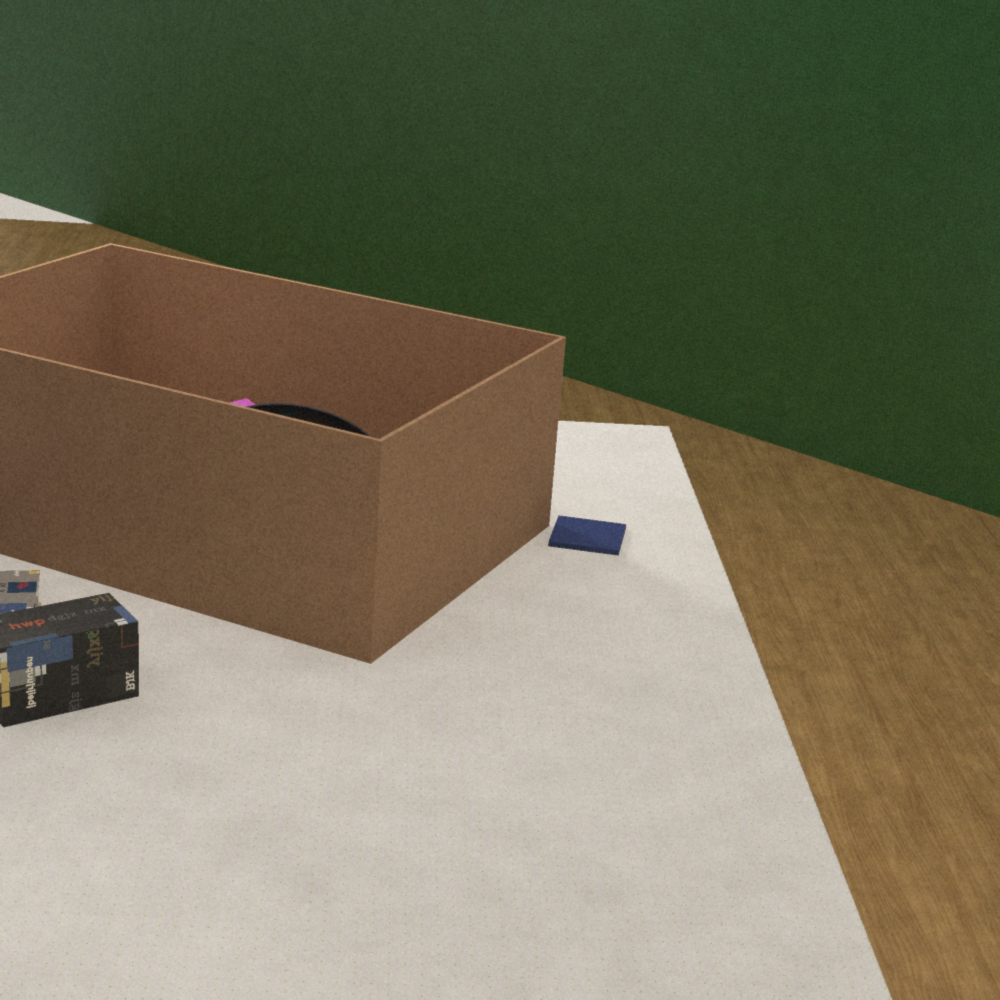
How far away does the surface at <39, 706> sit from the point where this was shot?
It's roughly 1.51 m from the lens.
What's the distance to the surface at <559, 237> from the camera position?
5.03 m, roughly.
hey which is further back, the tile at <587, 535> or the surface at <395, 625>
The tile at <587, 535>, I'd say.
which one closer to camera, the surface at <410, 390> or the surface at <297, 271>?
The surface at <410, 390> is the nearer one.
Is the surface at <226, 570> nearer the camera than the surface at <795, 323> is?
yes
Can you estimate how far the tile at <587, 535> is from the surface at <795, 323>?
Around 2.77 m.
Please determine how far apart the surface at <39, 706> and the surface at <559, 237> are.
I get 3.69 m.
